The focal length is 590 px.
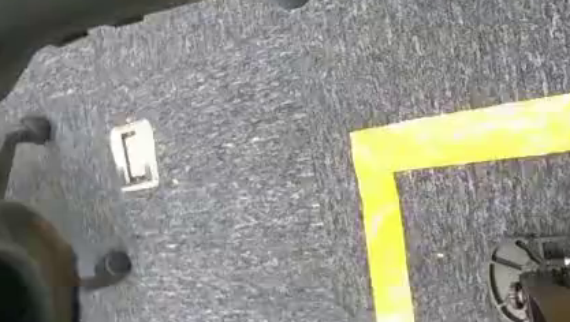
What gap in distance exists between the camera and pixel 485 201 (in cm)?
59.1

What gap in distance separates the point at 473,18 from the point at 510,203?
196mm

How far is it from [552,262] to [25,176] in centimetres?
102.8

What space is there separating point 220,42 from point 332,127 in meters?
0.223

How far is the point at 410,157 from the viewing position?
64.9 cm

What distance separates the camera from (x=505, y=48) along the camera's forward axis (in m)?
0.558

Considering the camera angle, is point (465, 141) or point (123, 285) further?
point (123, 285)

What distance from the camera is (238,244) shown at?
2.831 feet

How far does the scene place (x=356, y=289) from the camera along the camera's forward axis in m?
0.729

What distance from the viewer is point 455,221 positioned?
2.038 ft

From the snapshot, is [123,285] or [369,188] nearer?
[369,188]

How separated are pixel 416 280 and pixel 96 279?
2.021ft

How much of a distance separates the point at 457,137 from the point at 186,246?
0.492 metres

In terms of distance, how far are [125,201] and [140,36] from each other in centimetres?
27.1

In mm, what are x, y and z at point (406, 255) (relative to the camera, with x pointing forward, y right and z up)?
(671, 142, -111)

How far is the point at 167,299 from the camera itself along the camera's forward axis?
98.7 centimetres

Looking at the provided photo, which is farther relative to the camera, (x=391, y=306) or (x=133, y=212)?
(x=133, y=212)

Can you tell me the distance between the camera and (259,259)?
83.8cm

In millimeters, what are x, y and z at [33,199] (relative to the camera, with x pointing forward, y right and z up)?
(1219, -467, -74)

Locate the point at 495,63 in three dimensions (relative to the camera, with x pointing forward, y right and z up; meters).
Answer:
(0.567, 0.213, 0.100)

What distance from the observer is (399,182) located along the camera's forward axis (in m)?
0.665
